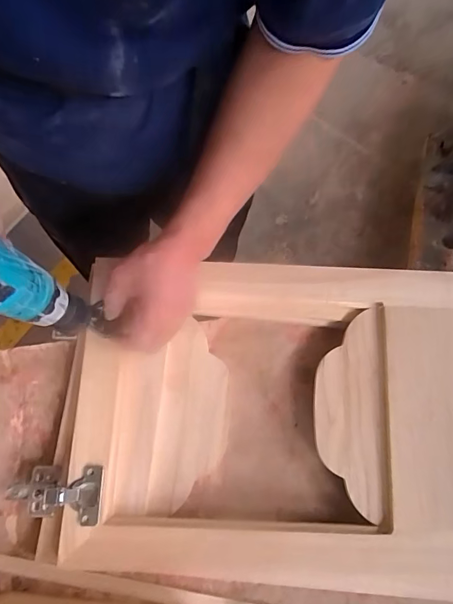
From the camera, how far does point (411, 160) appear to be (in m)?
1.523

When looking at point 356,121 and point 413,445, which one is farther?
point 356,121

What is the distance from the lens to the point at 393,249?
1331mm

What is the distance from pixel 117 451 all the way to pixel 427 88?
1.779 metres

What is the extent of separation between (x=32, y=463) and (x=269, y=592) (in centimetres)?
31.9

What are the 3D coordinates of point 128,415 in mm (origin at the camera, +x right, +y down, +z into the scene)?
(-115, 135, 475)

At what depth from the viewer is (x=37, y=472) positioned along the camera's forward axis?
0.464 m

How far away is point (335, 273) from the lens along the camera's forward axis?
502 mm

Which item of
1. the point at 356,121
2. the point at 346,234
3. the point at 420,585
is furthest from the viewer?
the point at 356,121

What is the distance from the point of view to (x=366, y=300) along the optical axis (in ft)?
1.642

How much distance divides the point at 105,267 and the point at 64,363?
130 mm

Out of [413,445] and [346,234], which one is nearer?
[413,445]

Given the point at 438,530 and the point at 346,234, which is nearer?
the point at 438,530

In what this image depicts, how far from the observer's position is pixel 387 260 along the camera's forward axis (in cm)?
131.8

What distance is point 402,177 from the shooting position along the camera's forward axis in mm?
1497

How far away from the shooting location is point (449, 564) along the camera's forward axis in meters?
0.404

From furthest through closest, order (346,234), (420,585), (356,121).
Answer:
(356,121), (346,234), (420,585)

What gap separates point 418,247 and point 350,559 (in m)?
1.064

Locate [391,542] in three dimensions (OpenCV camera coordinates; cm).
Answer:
(18.3, 26.7, 41.5)

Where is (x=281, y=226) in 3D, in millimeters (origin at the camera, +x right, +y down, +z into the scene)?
(200, -263, 1451)

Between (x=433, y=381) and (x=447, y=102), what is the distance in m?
1.542

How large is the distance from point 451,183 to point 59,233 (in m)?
1.202

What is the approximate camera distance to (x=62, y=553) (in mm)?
422
